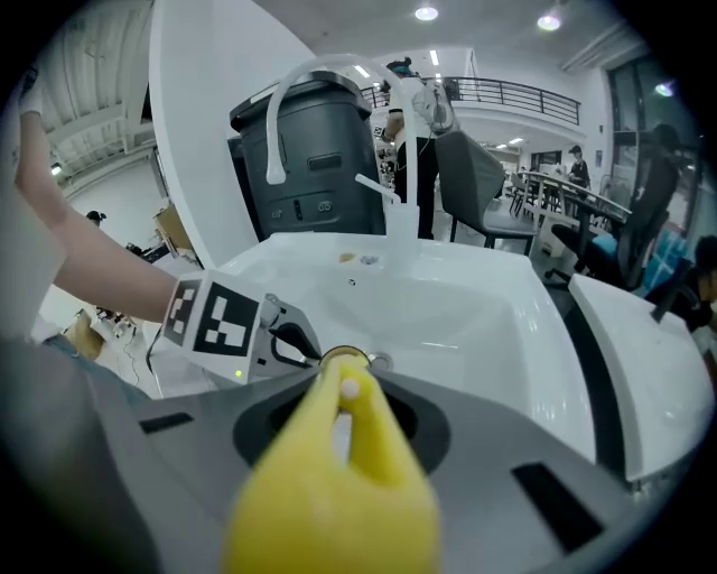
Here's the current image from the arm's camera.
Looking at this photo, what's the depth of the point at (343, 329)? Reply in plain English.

About 16 inches.

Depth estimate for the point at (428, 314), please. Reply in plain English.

Somewhere near 12 inches.

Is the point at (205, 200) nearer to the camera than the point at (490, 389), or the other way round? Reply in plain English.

The point at (490, 389).

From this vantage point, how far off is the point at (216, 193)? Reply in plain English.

It's about 20 inches away.

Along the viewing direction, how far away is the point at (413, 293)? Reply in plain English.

It's roughly 12 inches from the lens.

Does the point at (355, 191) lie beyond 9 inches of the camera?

Yes

